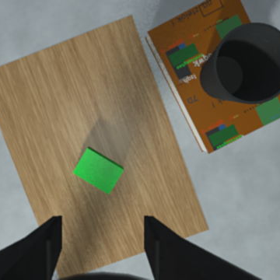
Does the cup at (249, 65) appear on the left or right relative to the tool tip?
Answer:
It's right for the cup at (249, 65).
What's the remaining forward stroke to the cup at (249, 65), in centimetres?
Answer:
Around 22.2 centimetres forward.
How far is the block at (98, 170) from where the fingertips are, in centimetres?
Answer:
Estimated at 25.1 centimetres.
